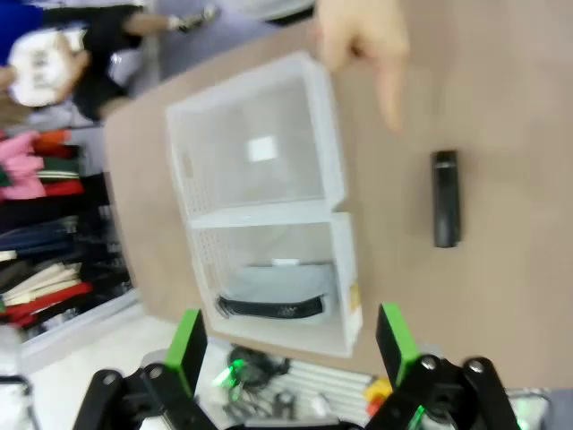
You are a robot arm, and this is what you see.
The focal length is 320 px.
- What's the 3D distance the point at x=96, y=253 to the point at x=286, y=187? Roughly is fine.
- approximately 111 inches
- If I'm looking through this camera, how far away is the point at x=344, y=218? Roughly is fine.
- approximately 18 inches
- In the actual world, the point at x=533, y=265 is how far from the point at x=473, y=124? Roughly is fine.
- approximately 8 inches
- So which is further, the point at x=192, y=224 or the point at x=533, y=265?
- the point at x=192, y=224
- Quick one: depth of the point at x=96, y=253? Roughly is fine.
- approximately 105 inches
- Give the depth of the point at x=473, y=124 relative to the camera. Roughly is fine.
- approximately 13 inches
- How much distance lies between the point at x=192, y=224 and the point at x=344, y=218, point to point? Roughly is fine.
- approximately 11 inches
